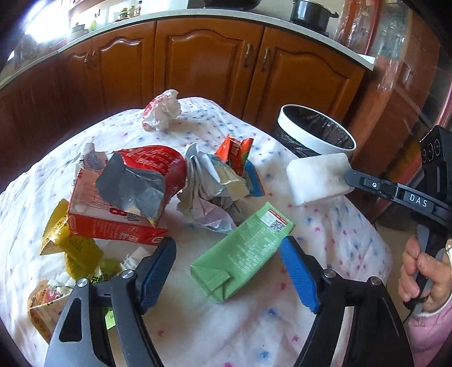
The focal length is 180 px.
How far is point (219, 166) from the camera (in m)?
0.141
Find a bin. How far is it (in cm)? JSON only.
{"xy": [316, 147], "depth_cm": 29.1}
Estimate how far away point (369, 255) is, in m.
0.178
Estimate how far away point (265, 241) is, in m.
0.124
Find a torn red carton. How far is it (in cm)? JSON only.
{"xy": [113, 217], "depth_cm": 11.0}
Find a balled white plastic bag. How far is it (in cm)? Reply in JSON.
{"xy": [162, 110], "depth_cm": 24.0}
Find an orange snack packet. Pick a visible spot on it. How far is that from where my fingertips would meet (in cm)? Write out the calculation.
Where the fingertips would meet: pixel (227, 237), depth ≈ 13.1 cm
Orange snack packet: pixel (236, 152), depth ≈ 18.8 cm
Forward = object depth - fingertip depth = 18.8 - 13.1 = 5.7 cm
Right of the fingertips ≈ 0.9 cm
Down from the fingertips ≈ -7.7 cm
Straight-line distance = √(forward² + right² + down²) = √(5.7² + 0.9² + (-7.7)²) = 9.6 cm
